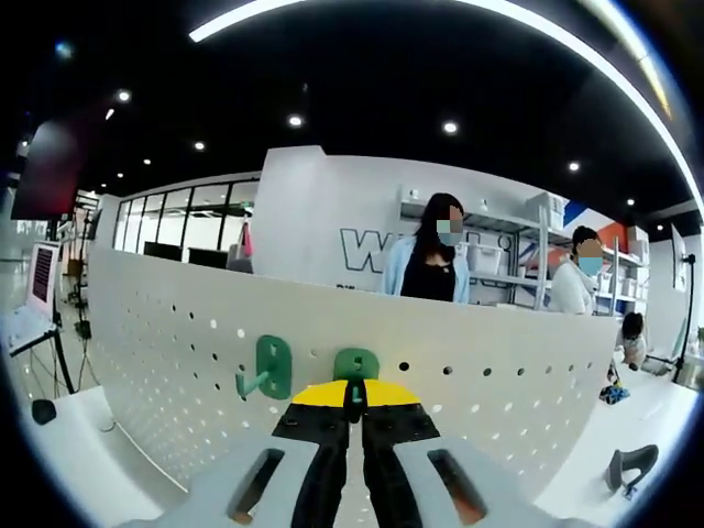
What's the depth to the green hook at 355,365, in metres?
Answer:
0.121 metres.
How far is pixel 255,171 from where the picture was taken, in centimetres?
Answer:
328.0 centimetres.
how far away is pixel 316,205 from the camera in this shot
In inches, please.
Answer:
101.2 inches.
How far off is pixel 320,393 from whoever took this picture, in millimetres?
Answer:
92 millimetres.
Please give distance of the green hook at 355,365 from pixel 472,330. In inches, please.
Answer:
2.7 inches.
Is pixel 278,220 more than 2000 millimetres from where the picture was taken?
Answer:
Yep.
